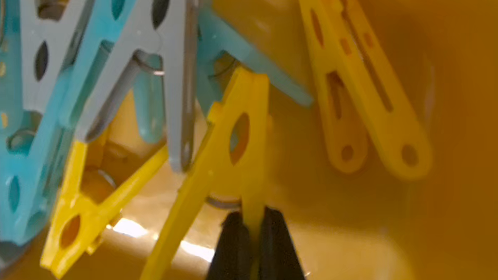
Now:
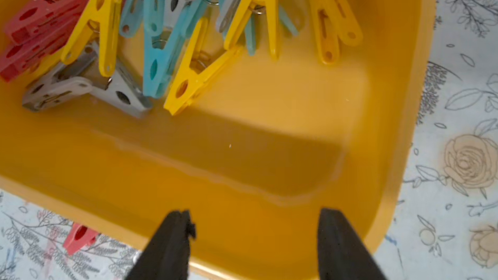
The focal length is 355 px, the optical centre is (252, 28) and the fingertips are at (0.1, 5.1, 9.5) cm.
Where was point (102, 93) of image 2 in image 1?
out of view
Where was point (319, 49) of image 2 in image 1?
[328, 139]
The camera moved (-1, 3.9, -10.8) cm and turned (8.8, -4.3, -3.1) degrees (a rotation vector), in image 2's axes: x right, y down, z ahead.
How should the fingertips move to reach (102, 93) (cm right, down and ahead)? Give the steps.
Same point in image 1: out of view, so can't triangulate
Depth by eye ≈ 22.2 cm
Right of the camera ≈ -9.4 cm
Down from the camera ≈ 3.8 cm
Offset = (right, down, depth) − fingertips = (-9.4, 3.8, 22.2) − (0.1, 5.1, 9.5) = (-9.5, -1.3, 12.7) cm
Between the fingers? no
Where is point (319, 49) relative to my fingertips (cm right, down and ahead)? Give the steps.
Same point in image 1: (328, 139)
Lens distortion: small
Without the rotation = (328, 139) rotated by (-8.8, 4.3, 3.1) degrees = (354, 210)
Shift in y = 210 − 49 = 161 px
Pixels from centre = 210 − 28 = 182 px
Depth = (focal length × move down − pixels from centre × move ahead) / shift = (355 × 3.9 − 182 × (-10.8)) / 161 = (1384.5 − (-1965.6)) / 161 = 3350.1 / 161 = 20.8 cm
Right of the camera = (x − centre x) × depth / focal length = (319 − 252) × 20.8 / 355 = 3.9 cm
Down from the camera = (y − centre y) × depth / focal length = (49 − 28) × 20.8 / 355 = 1.2 cm
Offset = (right, down, depth) − fingertips = (3.9, 1.2, 20.8) − (0.1, 5.1, 9.5) = (3.8, -3.9, 11.3) cm
Between the fingers? no
